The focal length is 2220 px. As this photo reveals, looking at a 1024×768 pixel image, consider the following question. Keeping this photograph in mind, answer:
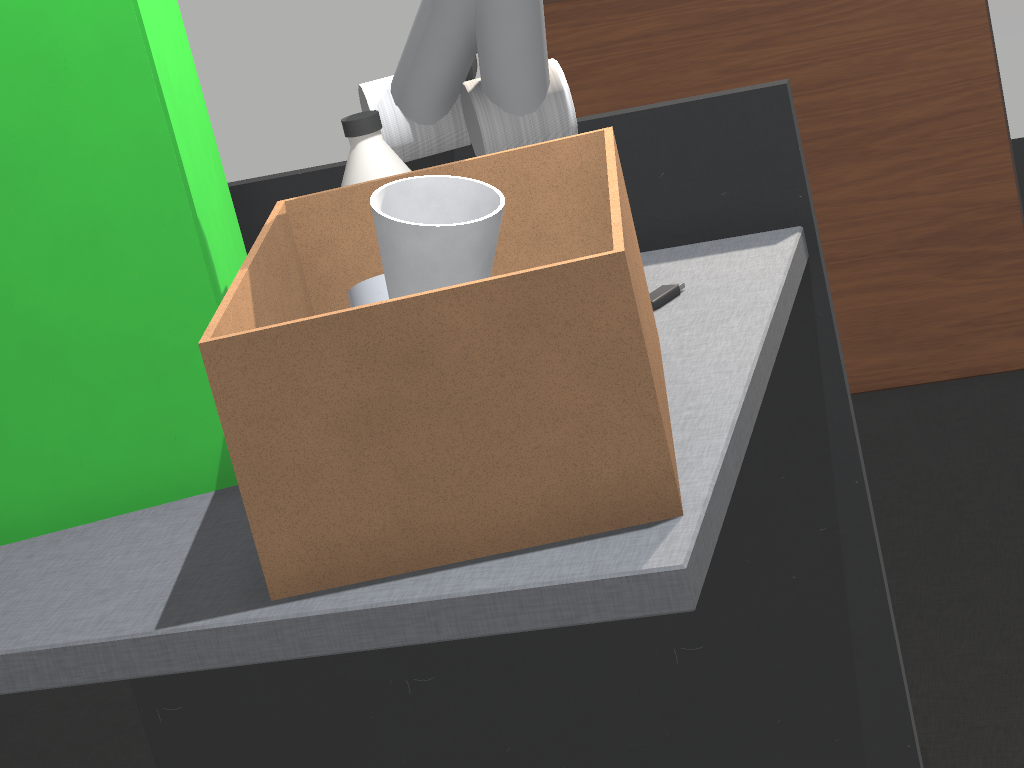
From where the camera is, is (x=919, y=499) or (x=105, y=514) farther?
(x=919, y=499)

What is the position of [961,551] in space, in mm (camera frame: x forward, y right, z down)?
(3406, 689, 257)

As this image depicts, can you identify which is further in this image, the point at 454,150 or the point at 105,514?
the point at 454,150

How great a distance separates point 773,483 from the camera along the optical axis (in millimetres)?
2025

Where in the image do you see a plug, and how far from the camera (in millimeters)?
[665,294], 1799 millimeters

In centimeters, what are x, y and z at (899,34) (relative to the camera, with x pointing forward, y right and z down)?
(395.2, 68.9, -62.1)

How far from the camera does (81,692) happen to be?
3.682 m

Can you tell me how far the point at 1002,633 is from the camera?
3.111 m

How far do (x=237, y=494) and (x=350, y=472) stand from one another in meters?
0.262

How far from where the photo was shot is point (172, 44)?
1.758 meters

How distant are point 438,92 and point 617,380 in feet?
1.821

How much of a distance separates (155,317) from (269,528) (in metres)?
0.270

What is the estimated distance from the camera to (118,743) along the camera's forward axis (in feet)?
11.321

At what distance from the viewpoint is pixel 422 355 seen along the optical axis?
1325 millimetres

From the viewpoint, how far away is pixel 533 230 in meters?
1.684

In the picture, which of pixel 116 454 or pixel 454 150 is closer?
pixel 116 454

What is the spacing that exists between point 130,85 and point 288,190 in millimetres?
509

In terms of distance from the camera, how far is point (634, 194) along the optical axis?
6.432 feet
